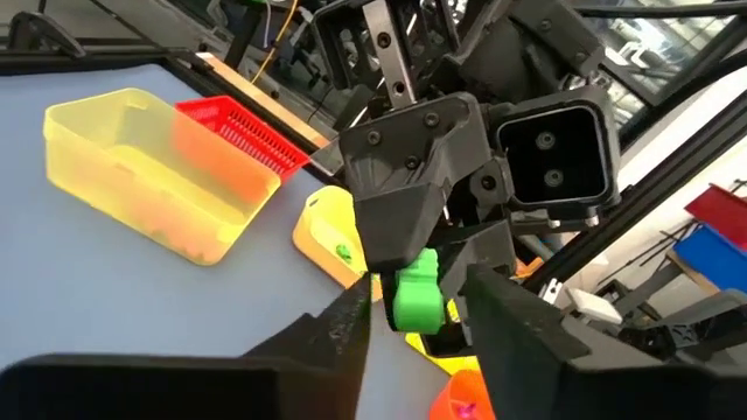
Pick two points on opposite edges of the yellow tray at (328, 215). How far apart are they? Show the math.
True span ≈ 11.8 cm
Edges: (317, 191), (335, 281)
Span in the image = sqrt((335 - 317)^2 + (281 - 191)^2) = 92 px
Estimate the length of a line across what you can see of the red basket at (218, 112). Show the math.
True span ≈ 15.5 cm
Edges: (198, 99), (298, 167)
Span in the image = sqrt((298 - 198)^2 + (167 - 99)^2) = 121 px
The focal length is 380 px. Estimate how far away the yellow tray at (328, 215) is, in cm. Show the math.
Distance = focal length * true span / span in the image = 380 * 11.8 / 92 = 48.7 cm
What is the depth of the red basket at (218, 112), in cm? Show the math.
Distance = focal length * true span / span in the image = 380 * 15.5 / 121 = 48.7 cm
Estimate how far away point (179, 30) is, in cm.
283.4
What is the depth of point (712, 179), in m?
2.425
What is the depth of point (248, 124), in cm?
54.0
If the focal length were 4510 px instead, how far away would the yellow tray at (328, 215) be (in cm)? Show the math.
Distance = focal length * true span / span in the image = 4510 * 11.8 / 92 = 578.5 cm
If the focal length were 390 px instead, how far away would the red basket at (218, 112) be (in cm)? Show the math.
Distance = focal length * true span / span in the image = 390 * 15.5 / 121 = 50.0 cm
